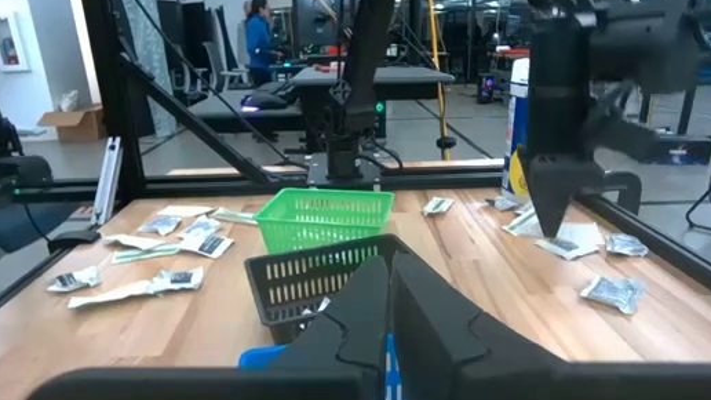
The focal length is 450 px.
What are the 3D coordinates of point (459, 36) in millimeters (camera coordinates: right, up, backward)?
(924, 1453, -3962)

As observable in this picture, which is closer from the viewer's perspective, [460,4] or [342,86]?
[342,86]

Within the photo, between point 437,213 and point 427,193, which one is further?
point 427,193

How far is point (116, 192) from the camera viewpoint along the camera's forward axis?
73.9 centimetres

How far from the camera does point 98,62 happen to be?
69.1 cm

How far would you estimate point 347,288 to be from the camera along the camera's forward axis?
8.3cm

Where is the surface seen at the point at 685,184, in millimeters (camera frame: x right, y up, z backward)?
(1942, 93, -2627)

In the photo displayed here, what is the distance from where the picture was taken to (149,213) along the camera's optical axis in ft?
2.291

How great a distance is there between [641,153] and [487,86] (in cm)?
382.6

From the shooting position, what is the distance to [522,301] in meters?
0.443

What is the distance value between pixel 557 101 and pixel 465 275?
203 millimetres

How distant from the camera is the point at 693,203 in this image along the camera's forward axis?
2344 mm

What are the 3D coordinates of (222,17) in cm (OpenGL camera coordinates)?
(-112.2, 153.9, -372.0)

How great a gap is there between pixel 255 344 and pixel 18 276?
0.336 meters

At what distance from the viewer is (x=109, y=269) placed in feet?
1.716

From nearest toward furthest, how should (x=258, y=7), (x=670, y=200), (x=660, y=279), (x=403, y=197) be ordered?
1. (x=660, y=279)
2. (x=403, y=197)
3. (x=670, y=200)
4. (x=258, y=7)

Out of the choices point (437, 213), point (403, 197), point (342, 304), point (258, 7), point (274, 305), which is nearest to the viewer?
point (342, 304)

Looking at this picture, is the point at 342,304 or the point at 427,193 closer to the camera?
the point at 342,304

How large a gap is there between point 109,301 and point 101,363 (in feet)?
0.343

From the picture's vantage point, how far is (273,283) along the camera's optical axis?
426 mm

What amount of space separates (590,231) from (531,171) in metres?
0.228

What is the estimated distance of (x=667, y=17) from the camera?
355 millimetres

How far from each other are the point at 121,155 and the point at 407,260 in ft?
2.444
